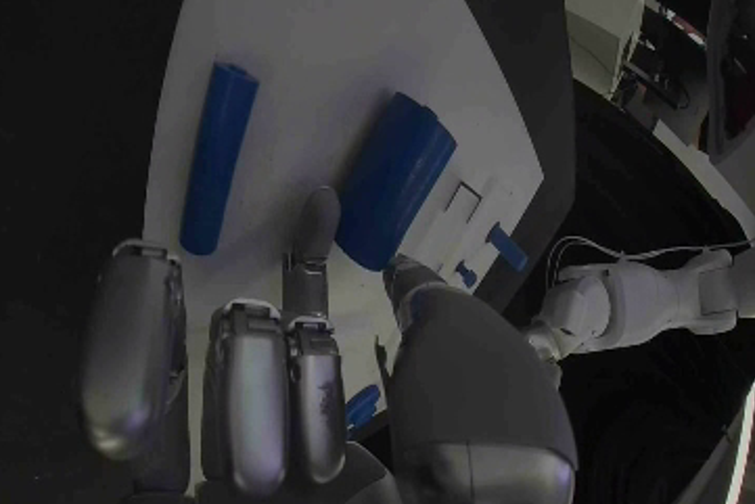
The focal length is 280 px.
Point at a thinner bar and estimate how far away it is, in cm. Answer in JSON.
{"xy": [220, 157], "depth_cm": 7.3}
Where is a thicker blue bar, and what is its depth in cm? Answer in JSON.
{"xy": [394, 178], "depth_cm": 10.7}
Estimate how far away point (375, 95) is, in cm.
10.8
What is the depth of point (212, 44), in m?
0.066
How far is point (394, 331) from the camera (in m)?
0.260
